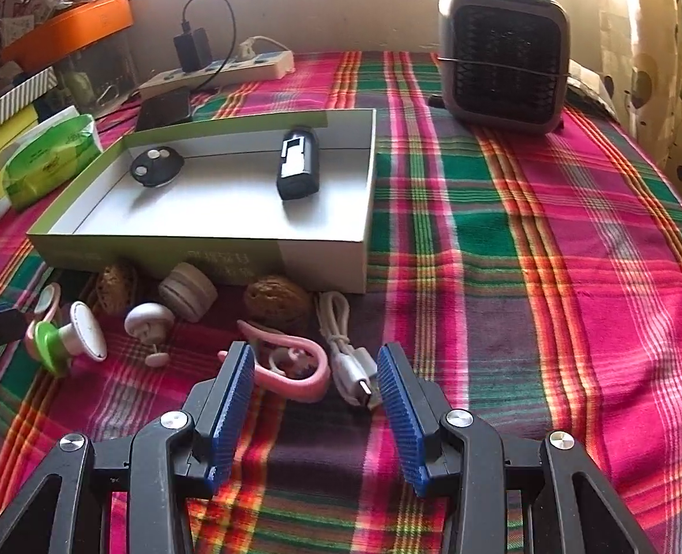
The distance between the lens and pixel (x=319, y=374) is 13.2 centimetres.
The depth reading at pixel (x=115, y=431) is 13.1 centimetres.
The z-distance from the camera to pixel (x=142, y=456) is 6.1 centimetres.
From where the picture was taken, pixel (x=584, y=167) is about 24.4 centimetres away.
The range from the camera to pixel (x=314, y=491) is 11.6 centimetres.
